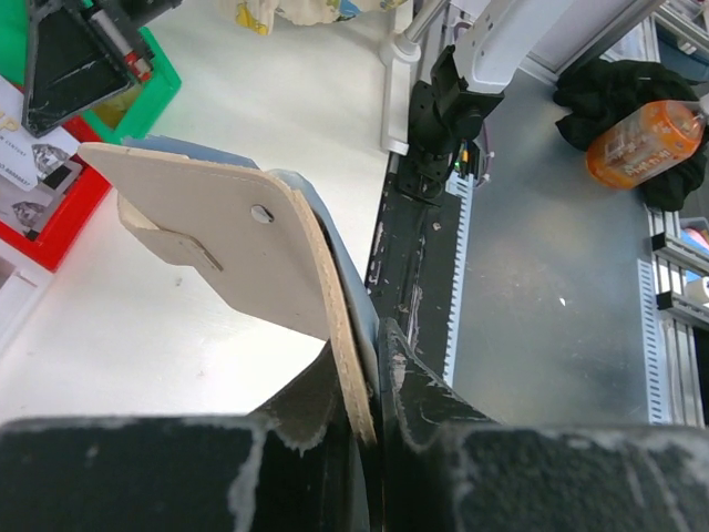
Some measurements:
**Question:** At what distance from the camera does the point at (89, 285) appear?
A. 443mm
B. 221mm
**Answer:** A.

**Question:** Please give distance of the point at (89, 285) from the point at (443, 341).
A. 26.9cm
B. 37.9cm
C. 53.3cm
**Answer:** B.

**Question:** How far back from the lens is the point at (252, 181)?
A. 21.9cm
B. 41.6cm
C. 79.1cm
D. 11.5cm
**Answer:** D.

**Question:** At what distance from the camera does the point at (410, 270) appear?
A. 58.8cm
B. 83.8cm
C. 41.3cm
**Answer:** A.

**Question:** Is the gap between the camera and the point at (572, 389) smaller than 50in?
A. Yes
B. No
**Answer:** A.

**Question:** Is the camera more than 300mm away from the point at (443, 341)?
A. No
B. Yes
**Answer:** B.

